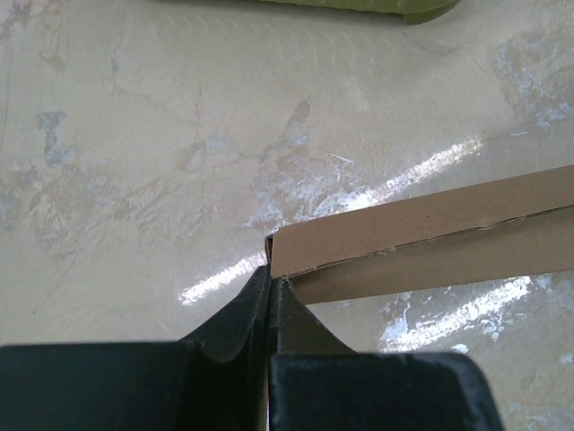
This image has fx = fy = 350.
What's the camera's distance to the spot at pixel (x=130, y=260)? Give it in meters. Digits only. 0.305
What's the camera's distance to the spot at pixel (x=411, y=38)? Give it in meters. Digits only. 0.287
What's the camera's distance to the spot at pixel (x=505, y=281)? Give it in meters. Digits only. 0.255
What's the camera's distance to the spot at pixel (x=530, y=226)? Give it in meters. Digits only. 0.144
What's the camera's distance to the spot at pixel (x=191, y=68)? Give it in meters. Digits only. 0.316
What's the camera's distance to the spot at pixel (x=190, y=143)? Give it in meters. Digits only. 0.308
